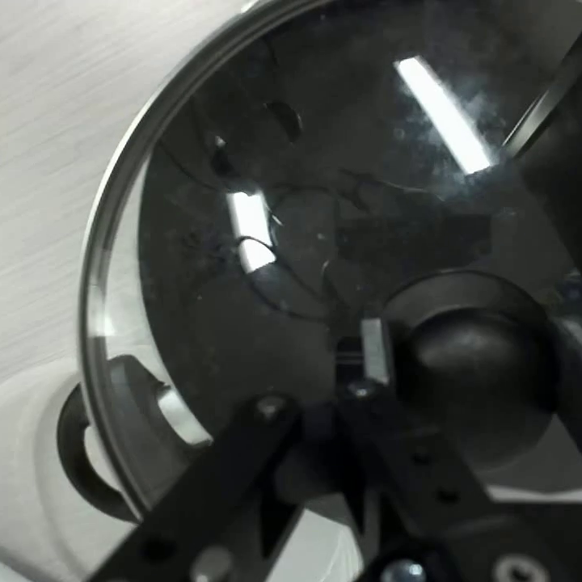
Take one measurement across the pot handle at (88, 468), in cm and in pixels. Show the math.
True span ≈ 5.7 cm
Edges: (62, 406), (108, 515)
Apparent span = √((108 − 62)² + (515 − 406)²) = 118 px
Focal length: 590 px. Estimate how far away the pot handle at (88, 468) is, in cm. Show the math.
Depth = focal length × true span / apparent span = 590 × 5.7 / 118 = 28.5 cm
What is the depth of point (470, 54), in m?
0.191
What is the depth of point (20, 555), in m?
0.446
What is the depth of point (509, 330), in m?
0.157
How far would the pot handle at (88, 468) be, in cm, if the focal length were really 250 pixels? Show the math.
Depth = focal length × true span / apparent span = 250 × 5.7 / 118 = 12.1 cm
